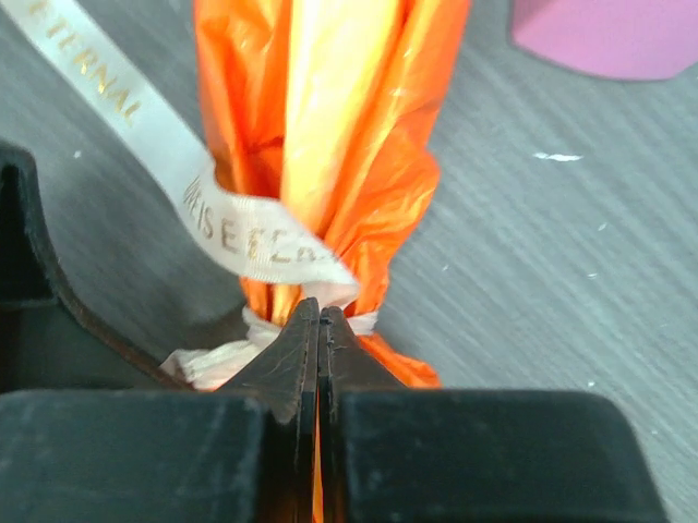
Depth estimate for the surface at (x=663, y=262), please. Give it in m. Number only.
0.247
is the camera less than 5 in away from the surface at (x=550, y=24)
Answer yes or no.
no
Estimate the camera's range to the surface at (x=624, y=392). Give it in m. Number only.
0.242
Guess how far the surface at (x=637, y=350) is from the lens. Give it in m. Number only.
0.243
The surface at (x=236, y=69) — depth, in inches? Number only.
6.5
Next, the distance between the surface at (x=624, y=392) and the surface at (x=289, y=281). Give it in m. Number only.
0.192
